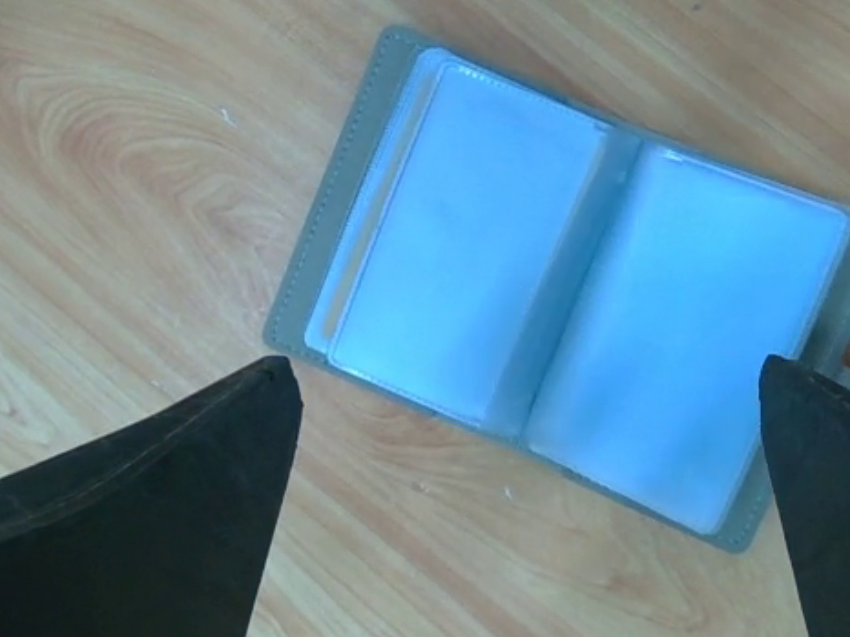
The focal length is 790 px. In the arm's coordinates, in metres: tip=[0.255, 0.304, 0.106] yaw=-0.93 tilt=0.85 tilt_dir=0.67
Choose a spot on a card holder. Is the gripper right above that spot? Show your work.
Card holder: at (555, 278)
Spot straight below the gripper: (521, 338)
Offset right in the image ~ 0.010 m
Offset up in the image ~ 0.017 m
Image right, in the arm's axes = (cos(yaw), sin(yaw)) = (cos(-0.93), sin(-0.93)) = (0.598, -0.802)
Image up, in the arm's axes = (-sin(yaw), cos(yaw)) = (0.802, 0.598)
Move = offset right * image right + offset up * image up = 0.010 * (0.598, -0.802) + 0.017 * (0.802, 0.598) = (0.020, 0.002) m
Goal = tip + move = (0.255, 0.304) + (0.020, 0.002) = (0.275, 0.306) m
Distance to move = sqrt(0.020**2 + 0.002**2) = 0.02010 m
Lined up (within 0.02 m)? 0.02010 >= 0.02, so no
